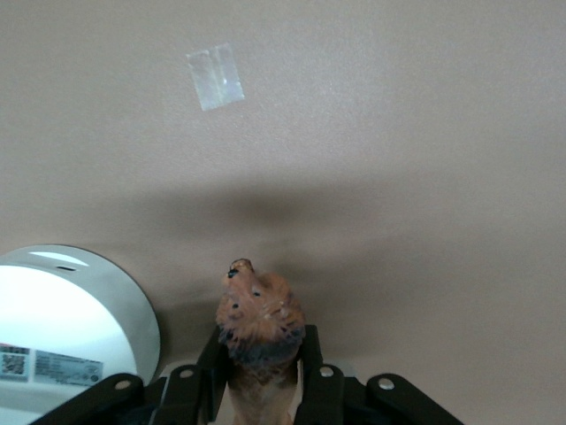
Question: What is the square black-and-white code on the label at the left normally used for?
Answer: Scanning to get information

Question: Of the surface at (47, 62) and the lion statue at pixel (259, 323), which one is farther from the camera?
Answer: The farther one is the surface at (47, 62).

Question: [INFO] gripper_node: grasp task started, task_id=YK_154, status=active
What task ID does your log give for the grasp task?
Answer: The task ID in the log is YK_154.

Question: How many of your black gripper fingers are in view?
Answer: Two of my black gripper fingers are in view.

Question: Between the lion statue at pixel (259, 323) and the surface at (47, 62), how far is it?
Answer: About 172 mm, straight-line.

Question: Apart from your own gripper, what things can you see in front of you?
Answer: Animal figurine, white round object, clear tape piece

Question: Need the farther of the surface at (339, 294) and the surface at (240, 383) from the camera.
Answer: It would be the surface at (339, 294).

